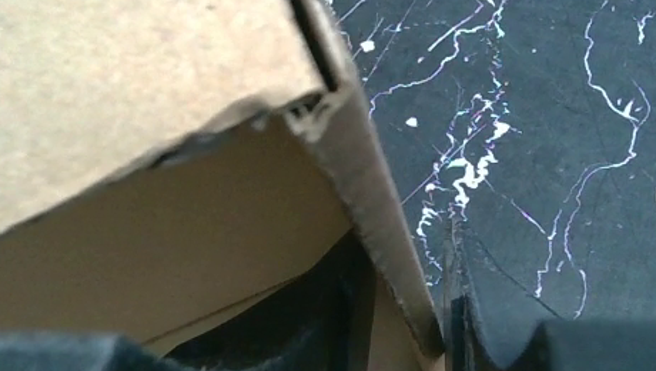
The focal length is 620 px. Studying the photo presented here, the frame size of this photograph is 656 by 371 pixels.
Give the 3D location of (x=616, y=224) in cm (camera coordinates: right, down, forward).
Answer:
(10.5, 1.5, 21.1)

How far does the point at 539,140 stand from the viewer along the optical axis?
0.772 ft

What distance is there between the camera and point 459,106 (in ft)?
0.83

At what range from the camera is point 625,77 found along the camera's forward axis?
0.24 meters

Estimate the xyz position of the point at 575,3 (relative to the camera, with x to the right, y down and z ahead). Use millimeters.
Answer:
(113, -83, 265)

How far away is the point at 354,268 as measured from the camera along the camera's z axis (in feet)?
0.39

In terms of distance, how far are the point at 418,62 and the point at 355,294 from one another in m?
0.17

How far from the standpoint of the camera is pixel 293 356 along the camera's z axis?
0.07 metres

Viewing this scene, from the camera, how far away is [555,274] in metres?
0.21

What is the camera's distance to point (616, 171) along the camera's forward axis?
8.68 inches

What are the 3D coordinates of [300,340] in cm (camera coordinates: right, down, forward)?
(-0.3, 1.9, 7.9)

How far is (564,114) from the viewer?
238mm

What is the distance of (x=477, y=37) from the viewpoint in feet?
0.88
